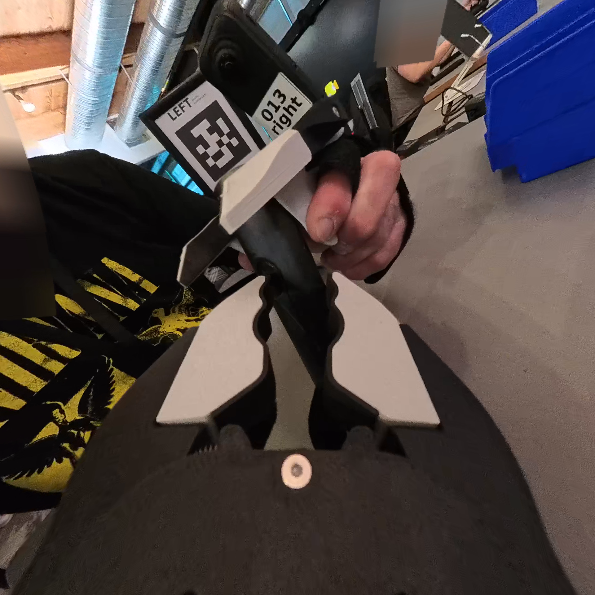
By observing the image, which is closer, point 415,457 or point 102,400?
point 415,457

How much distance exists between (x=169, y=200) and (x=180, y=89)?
47.4cm

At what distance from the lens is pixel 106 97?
3220 millimetres

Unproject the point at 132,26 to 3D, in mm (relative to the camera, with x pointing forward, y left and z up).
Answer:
(3315, 2191, 3595)

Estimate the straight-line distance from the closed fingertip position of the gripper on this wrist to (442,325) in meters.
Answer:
0.122

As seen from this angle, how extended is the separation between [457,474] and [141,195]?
467mm

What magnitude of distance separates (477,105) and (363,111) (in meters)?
1.228

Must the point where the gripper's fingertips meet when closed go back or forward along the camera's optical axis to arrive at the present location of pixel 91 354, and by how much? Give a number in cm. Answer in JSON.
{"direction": "forward", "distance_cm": 13.6}

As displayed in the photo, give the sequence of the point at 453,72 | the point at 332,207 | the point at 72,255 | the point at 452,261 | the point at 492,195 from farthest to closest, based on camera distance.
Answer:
the point at 453,72
the point at 72,255
the point at 492,195
the point at 452,261
the point at 332,207

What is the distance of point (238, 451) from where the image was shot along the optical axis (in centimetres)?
5.2

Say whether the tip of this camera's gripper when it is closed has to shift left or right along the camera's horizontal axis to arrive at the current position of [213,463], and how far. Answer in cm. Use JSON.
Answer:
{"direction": "left", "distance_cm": 1.7}

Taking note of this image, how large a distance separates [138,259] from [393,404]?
385mm

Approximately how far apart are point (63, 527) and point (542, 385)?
18.6cm

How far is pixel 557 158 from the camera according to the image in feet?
0.742

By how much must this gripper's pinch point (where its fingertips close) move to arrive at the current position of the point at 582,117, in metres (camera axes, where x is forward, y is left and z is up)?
(0.058, -0.231, 0.136)

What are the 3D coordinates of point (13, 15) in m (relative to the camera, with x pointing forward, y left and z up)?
(2.458, 2.797, 2.781)

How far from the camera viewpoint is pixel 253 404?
0.070 m

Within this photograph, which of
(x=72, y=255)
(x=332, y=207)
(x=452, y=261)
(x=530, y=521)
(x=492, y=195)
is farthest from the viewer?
(x=72, y=255)

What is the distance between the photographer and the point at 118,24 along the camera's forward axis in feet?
8.230

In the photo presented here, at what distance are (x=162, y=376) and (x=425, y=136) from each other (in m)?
1.184

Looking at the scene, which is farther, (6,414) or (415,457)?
(6,414)

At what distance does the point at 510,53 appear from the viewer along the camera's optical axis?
318 millimetres

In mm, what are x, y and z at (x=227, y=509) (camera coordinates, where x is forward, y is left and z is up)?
(44, 12, -38)

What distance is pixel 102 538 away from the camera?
0.134 feet

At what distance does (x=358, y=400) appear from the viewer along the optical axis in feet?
0.220

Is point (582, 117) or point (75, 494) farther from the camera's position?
point (582, 117)

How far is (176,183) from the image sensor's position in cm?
42.0
